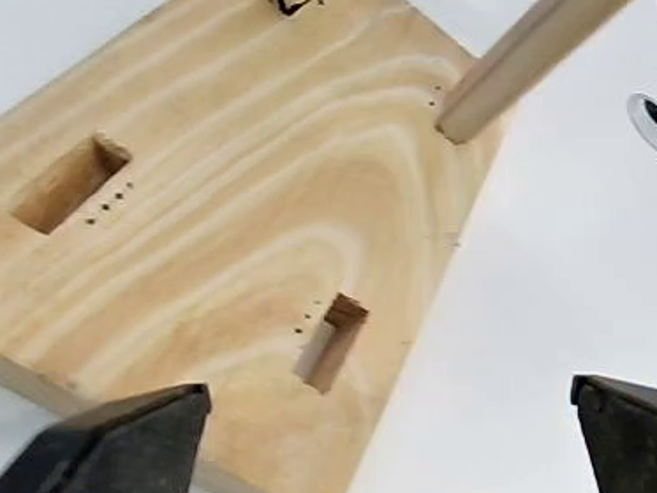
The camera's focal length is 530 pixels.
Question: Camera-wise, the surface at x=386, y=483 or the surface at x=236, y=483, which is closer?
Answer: the surface at x=236, y=483

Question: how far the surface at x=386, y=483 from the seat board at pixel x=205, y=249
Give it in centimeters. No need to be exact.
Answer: 10 cm

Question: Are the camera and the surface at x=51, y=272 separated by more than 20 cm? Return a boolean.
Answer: false

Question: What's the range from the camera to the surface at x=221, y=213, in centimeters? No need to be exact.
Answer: 17 cm

